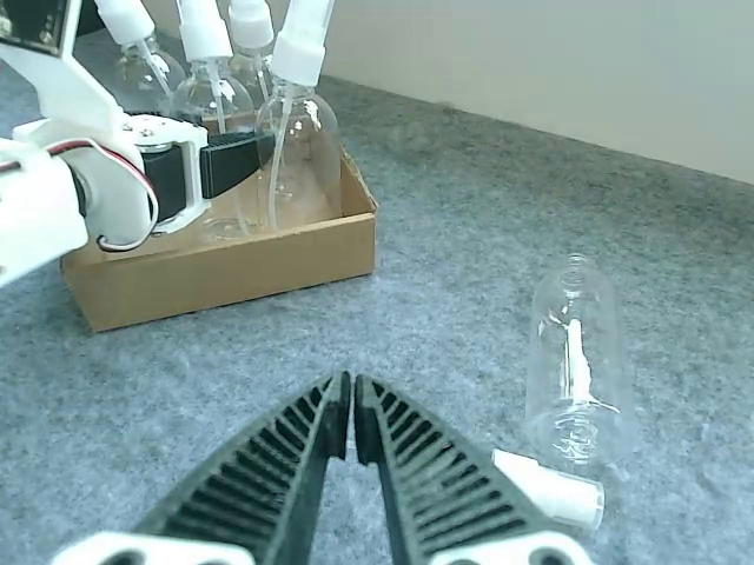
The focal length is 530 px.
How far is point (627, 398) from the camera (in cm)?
24.1
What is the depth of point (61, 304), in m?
0.285
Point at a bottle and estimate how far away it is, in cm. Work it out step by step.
Position in the image: (299, 179)
Opposite edges: (258, 116), (333, 113)
Size in pixels = √((333 − 258)² + (116 − 113)²) = 75 px
Physical size ≈ 3.7 cm
Depth = focal length × physical size / size in pixels = 530 × 3.7 / 75 = 26.1 cm
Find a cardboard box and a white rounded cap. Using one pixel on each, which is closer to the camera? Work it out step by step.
Cardboard box: pixel (179, 273), depth ≈ 25.9 cm
White rounded cap: pixel (252, 32), depth ≈ 28.9 cm
Compare the depths: 25.9 < 28.9
Answer: cardboard box
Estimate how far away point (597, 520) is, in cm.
18.9
